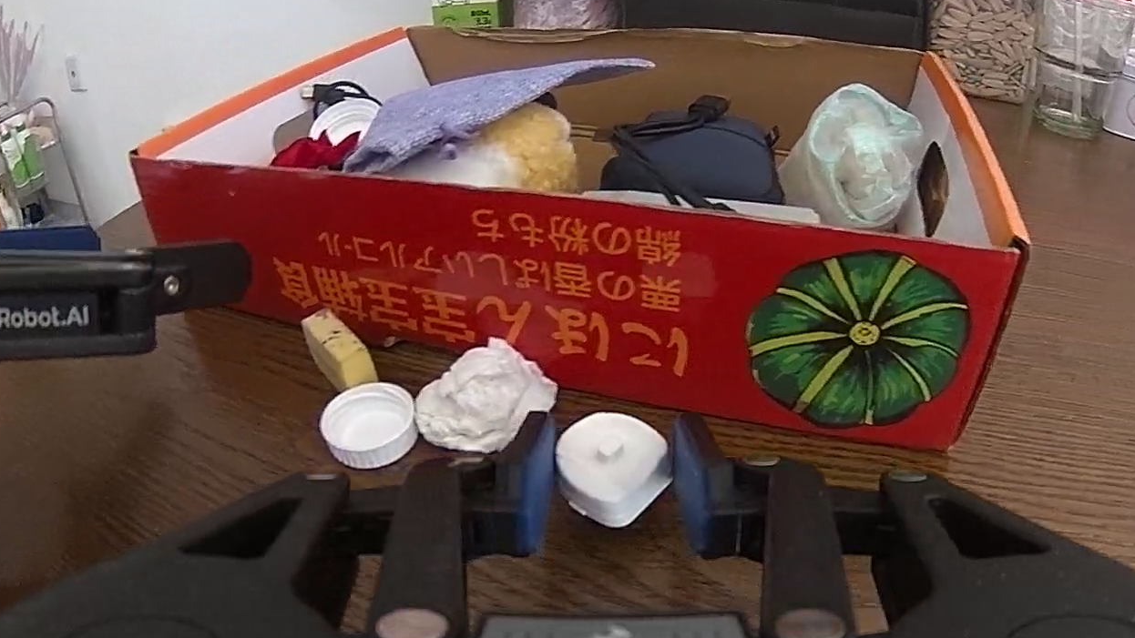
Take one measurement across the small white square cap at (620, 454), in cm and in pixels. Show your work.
True size: about 2.5 cm
Opposite edges: (570, 507), (649, 425)
Size in pixels = sqrt((649 - 570)^2 + (507 - 425)^2) = 114 px
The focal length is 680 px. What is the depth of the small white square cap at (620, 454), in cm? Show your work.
Depth = focal length * true size / size in pixels = 680 * 2.5 / 114 = 14.9 cm
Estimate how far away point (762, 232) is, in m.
0.161
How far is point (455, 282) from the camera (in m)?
0.202
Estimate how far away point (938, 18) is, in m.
0.487
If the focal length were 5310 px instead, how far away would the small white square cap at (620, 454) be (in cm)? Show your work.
Depth = focal length * true size / size in pixels = 5310 * 2.5 / 114 = 116.4 cm
